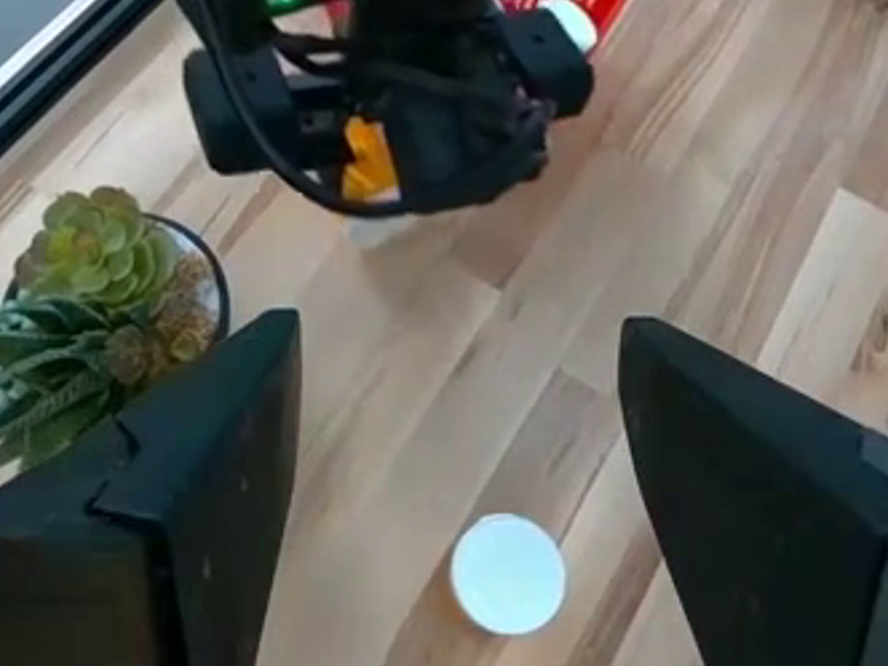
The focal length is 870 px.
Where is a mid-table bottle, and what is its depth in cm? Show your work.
Location: (506, 576)
Endpoints: (450, 575), (565, 575)
Size in pixels = 565 - 450 = 115 px
Physical size: about 4.6 cm
Distance = focal length * physical size / size in pixels = 870 * 4.6 / 115 = 34.8 cm
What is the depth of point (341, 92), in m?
0.374
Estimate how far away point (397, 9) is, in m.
0.333
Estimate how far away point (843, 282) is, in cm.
48.3
